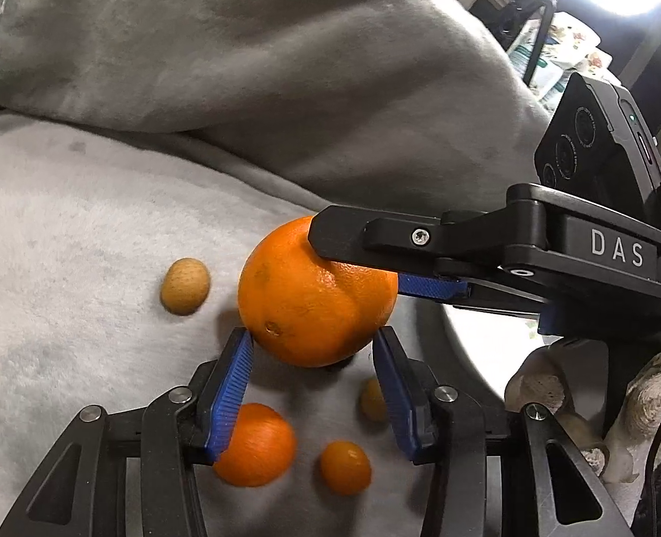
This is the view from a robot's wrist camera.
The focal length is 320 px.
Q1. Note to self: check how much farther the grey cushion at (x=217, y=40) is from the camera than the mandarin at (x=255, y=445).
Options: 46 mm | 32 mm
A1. 46 mm

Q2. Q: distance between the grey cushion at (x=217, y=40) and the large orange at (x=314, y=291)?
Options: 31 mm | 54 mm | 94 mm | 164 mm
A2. 164 mm

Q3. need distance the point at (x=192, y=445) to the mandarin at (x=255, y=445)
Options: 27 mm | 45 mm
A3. 45 mm

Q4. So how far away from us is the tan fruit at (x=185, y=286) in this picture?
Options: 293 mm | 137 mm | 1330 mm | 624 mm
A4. 137 mm

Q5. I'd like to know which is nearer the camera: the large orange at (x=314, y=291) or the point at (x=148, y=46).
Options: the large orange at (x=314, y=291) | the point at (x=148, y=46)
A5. the large orange at (x=314, y=291)

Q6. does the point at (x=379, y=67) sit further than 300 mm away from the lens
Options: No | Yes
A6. No

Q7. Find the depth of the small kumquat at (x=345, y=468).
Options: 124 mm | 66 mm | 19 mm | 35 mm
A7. 124 mm

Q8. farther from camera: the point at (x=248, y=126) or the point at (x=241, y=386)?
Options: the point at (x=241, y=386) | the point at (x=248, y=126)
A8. the point at (x=248, y=126)

